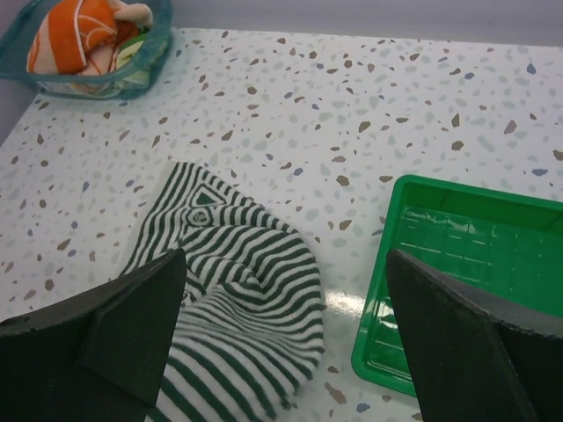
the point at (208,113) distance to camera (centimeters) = 62
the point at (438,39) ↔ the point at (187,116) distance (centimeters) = 46
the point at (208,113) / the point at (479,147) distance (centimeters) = 45
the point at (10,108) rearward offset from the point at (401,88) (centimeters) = 16
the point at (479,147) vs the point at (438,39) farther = point at (438,39)
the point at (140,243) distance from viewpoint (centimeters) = 54
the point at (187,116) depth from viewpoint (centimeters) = 63
